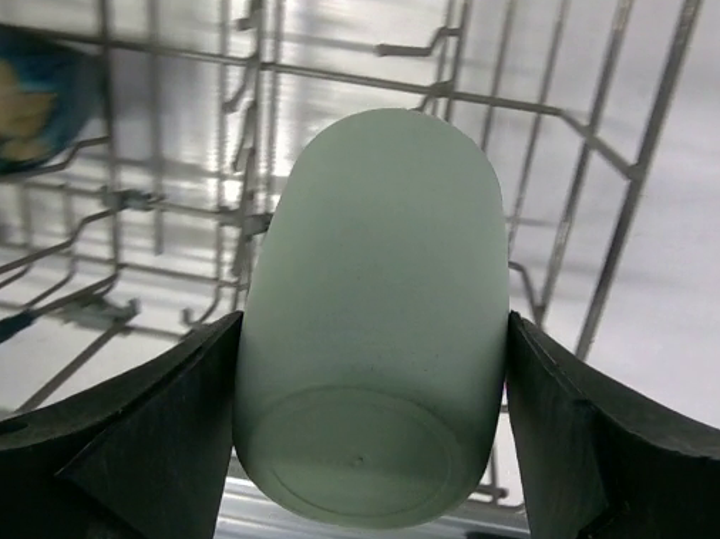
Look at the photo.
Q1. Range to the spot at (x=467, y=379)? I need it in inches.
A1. 4.4 in or so.

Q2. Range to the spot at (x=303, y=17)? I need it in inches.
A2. 12.5 in or so.

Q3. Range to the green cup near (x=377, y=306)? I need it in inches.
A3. 4.5 in or so.

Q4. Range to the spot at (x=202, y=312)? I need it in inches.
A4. 16.1 in or so.

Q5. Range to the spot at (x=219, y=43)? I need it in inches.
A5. 13.0 in or so.

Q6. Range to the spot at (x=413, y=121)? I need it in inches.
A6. 6.1 in or so.

